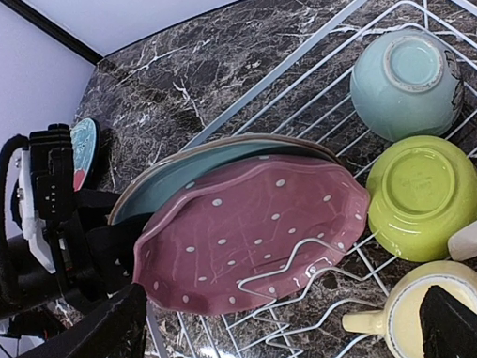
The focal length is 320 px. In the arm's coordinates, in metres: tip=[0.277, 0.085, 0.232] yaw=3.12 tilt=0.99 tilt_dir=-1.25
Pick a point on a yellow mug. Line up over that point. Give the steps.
Yellow mug: pixel (397, 323)
Going straight down, the gripper lands at: (394, 292)
Error right in the picture ~ 0.021 m
Error up in the picture ~ -0.017 m
Picture right, in the arm's axes = (cos(yaw), sin(yaw)) = (cos(3.12), sin(3.12)) = (-1.000, 0.022)
Picture up, in the arm's axes = (-sin(yaw), cos(yaw)) = (-0.022, -1.000)
Move = error right * picture right + error up * picture up = 0.021 * (-1.000, 0.022) + (-0.017) * (-0.022, -1.000) = (-0.021, 0.017) m
Goal = tip + move = (0.277, 0.085) + (-0.021, 0.017) = (0.256, 0.102) m
Distance to move = sqrt((-0.021)**2 + 0.017**2) = 0.027 m
Lined up to begin with (within 0.02 m)? 0.027 >= 0.02, so no
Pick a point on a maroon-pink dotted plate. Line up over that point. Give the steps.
Maroon-pink dotted plate: pixel (230, 228)
Going straight down, the gripper lands at: (394, 292)
Error right in the picture ~ -0.084 m
Error up in the picture ~ 0.048 m
Picture right, in the arm's axes = (cos(yaw), sin(yaw)) = (cos(3.12), sin(3.12)) = (-1.000, 0.022)
Picture up, in the arm's axes = (-sin(yaw), cos(yaw)) = (-0.022, -1.000)
Move = error right * picture right + error up * picture up = -0.084 * (-1.000, 0.022) + 0.048 * (-0.022, -1.000) = (0.083, -0.050) m
Goal = tip + move = (0.277, 0.085) + (0.083, -0.050) = (0.360, 0.035) m
Distance to move = sqrt(0.083**2 + (-0.050)**2) = 0.097 m
Lined up to begin with (within 0.02 m)? 0.097 >= 0.02, so no
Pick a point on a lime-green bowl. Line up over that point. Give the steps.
Lime-green bowl: pixel (424, 184)
Going straight down, the gripper lands at: (394, 292)
Error right in the picture ~ 0.043 m
Error up in the picture ~ 0.079 m
Picture right, in the arm's axes = (cos(yaw), sin(yaw)) = (cos(3.12), sin(3.12)) = (-1.000, 0.022)
Picture up, in the arm's axes = (-sin(yaw), cos(yaw)) = (-0.022, -1.000)
Move = error right * picture right + error up * picture up = 0.043 * (-1.000, 0.022) + 0.079 * (-0.022, -1.000) = (-0.045, -0.078) m
Goal = tip + move = (0.277, 0.085) + (-0.045, -0.078) = (0.232, 0.007) m
Distance to move = sqrt((-0.045)**2 + (-0.078)**2) = 0.090 m
Lined up to begin with (within 0.02 m)? 0.090 >= 0.02, so no
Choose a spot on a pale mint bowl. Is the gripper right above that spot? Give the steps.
Pale mint bowl: pixel (406, 79)
Going straight down, the gripper lands at: (394, 292)
Error right in the picture ~ 0.046 m
Error up in the picture ~ 0.166 m
Picture right, in the arm's axes = (cos(yaw), sin(yaw)) = (cos(3.12), sin(3.12)) = (-1.000, 0.022)
Picture up, in the arm's axes = (-sin(yaw), cos(yaw)) = (-0.022, -1.000)
Move = error right * picture right + error up * picture up = 0.046 * (-1.000, 0.022) + 0.166 * (-0.022, -1.000) = (-0.050, -0.165) m
Goal = tip + move = (0.277, 0.085) + (-0.050, -0.165) = (0.227, -0.080) m
Distance to move = sqrt((-0.050)**2 + (-0.165)**2) = 0.172 m
Lined up (within 0.02 m)? 0.172 >= 0.02, so no
